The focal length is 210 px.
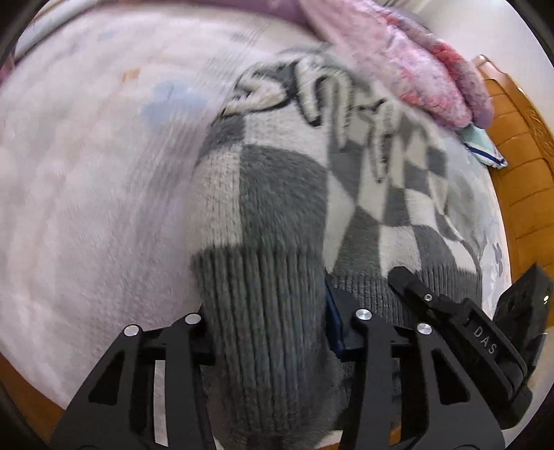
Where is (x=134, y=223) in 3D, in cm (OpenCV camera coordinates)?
(-13.0, 0.1, 16.6)

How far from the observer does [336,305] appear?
85 millimetres

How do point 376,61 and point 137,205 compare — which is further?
point 376,61

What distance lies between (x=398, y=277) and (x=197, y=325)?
0.422ft

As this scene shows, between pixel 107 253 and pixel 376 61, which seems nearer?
pixel 107 253

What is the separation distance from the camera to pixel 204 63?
0.838ft

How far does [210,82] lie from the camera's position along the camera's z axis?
0.805ft

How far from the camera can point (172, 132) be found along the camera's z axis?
205 mm

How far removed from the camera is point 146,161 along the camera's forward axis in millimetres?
186

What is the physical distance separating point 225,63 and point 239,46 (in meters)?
0.083

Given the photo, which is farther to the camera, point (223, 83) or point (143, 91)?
point (223, 83)

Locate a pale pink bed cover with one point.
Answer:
(97, 180)

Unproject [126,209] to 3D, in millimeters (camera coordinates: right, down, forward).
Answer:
(-142, -12, 166)

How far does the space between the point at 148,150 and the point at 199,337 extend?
202 mm

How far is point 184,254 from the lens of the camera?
0.572ft

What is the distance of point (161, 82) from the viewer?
0.721 feet

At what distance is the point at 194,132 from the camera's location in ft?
0.701

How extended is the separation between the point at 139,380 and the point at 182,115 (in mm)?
258
